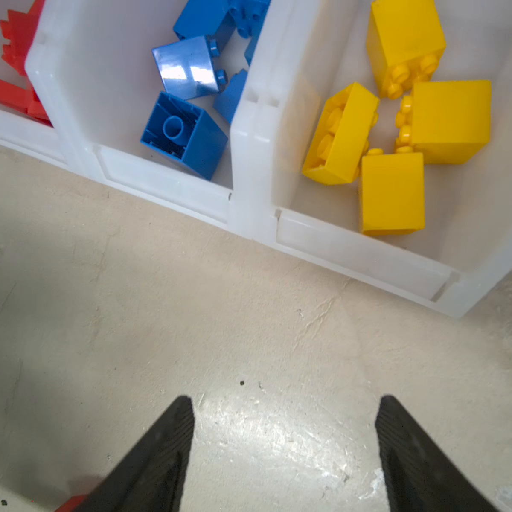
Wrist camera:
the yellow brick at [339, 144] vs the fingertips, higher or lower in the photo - Higher
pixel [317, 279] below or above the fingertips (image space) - Above
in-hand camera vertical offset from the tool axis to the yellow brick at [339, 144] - Up by 0.065 meters
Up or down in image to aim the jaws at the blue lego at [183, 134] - Up
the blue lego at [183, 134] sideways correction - Left by 0.060 meters
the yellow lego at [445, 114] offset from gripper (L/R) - Right by 0.089 meters
